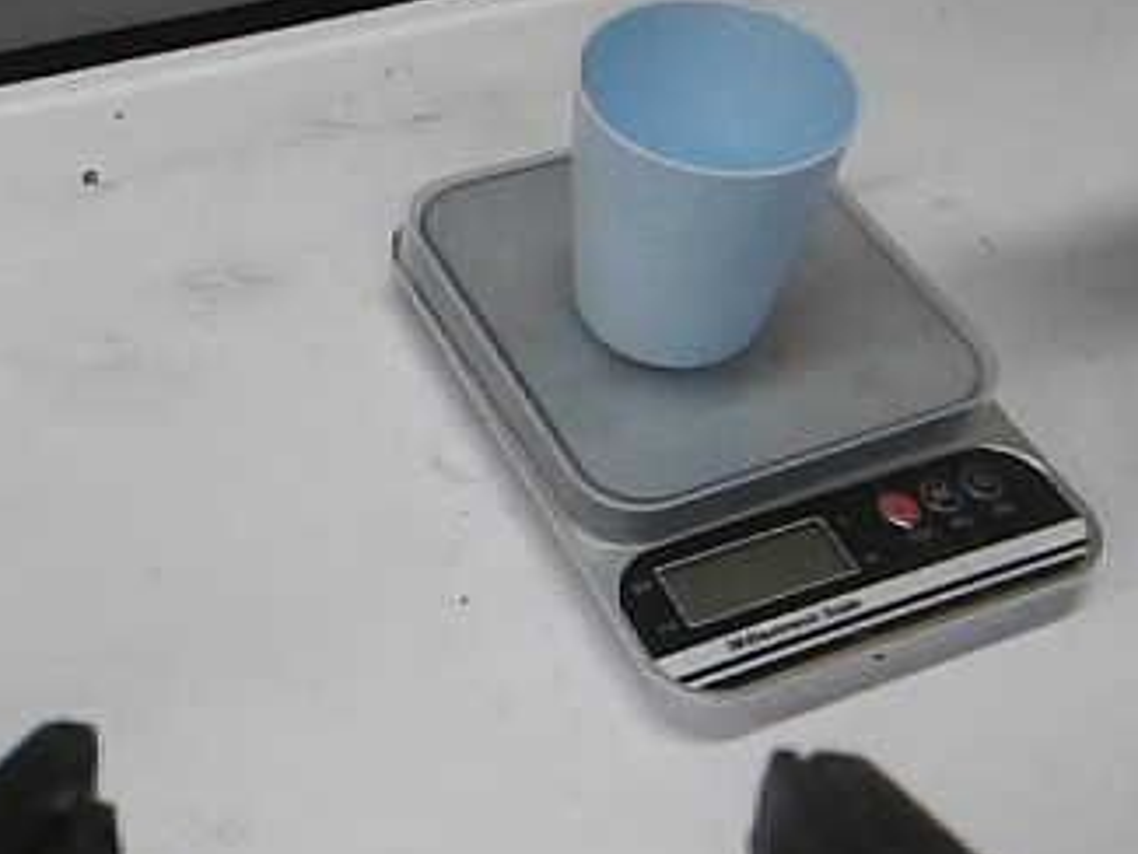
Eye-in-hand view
the cup max extent = 99 mm.
the cup breadth = 68 mm.
the scale camera depth = 487 mm.
distance the scale at (751, 414) to the cup at (705, 183) = 85 mm.
the cup depth = 427 mm.
